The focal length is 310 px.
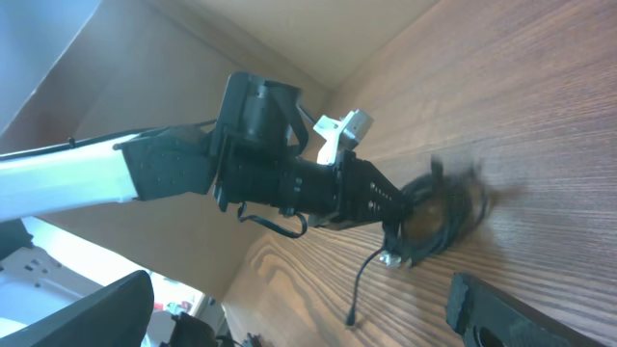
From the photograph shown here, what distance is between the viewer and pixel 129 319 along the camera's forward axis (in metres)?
0.081

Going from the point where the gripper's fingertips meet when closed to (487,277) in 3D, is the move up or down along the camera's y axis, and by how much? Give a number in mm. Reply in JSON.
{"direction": "down", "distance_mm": 46}

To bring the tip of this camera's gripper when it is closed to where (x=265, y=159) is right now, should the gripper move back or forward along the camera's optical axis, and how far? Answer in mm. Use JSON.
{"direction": "forward", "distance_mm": 197}

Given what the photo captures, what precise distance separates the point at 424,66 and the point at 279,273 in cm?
47.5

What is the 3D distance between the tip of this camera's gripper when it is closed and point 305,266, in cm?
46.9

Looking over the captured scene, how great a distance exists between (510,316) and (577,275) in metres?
0.175

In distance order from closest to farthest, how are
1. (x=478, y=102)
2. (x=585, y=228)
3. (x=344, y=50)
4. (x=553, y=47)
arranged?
(x=585, y=228), (x=553, y=47), (x=478, y=102), (x=344, y=50)

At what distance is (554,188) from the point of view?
230mm

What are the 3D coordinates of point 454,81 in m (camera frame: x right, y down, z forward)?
(0.203, -0.125, 0.423)

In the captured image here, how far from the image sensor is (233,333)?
27.42 inches

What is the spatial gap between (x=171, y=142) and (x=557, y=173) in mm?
310

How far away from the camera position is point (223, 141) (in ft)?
0.929

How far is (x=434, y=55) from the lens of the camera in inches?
20.43

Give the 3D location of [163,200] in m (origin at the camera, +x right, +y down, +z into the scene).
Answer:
(-0.410, 0.081, 0.901)

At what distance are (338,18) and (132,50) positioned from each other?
0.635 metres

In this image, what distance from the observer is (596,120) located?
228mm

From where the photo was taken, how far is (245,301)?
2.408 ft

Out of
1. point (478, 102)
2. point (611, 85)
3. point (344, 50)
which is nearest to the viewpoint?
point (611, 85)

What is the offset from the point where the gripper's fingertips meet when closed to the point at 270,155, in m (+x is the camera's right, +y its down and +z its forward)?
(-0.032, -0.051, 0.196)

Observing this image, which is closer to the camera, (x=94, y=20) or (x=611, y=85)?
(x=611, y=85)

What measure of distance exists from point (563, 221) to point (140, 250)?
3.075 ft

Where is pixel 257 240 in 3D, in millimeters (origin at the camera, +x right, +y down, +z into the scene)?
(-140, 199, 921)

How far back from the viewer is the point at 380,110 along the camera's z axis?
0.599m

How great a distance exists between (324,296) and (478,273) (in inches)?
9.37

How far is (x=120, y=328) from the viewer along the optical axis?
7.9 cm

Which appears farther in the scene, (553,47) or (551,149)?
(553,47)
